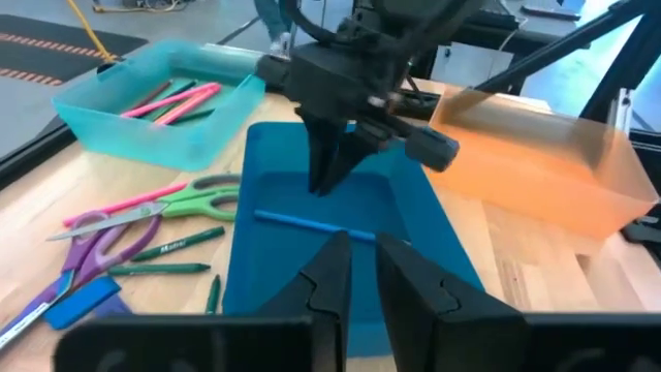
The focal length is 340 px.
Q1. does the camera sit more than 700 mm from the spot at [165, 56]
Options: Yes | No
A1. No

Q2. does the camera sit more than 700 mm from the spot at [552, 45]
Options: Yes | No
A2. No

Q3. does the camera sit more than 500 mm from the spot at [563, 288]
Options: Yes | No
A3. No

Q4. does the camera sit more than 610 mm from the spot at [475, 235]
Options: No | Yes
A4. No

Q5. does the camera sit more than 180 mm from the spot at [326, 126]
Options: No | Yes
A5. Yes

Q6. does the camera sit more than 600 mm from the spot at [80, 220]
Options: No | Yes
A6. No

